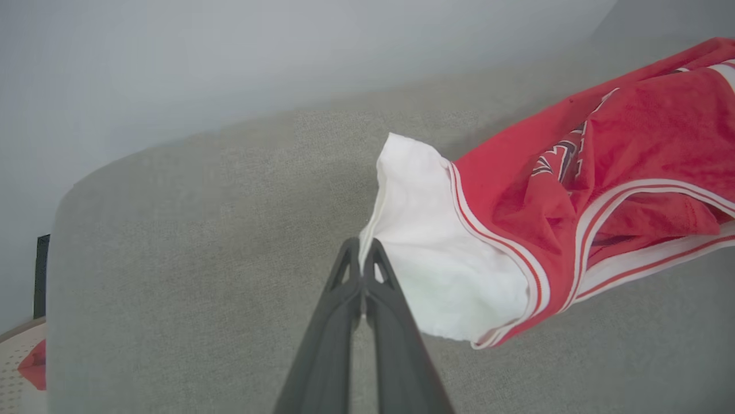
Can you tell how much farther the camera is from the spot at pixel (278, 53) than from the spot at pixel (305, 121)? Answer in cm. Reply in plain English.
Just about 6.3cm.
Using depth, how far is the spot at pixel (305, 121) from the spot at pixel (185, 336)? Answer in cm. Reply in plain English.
Roughly 26.2cm in a straight line.
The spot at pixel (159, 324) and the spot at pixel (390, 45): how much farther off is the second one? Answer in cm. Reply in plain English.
About 21.1cm.
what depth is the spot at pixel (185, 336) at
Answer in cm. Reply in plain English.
Estimated at 24.9cm.
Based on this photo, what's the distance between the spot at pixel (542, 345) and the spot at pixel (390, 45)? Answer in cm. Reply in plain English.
approx 47.7cm
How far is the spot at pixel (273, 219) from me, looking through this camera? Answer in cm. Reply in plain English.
About 29.0cm.
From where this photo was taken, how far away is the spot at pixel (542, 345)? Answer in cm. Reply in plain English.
Around 26.3cm.
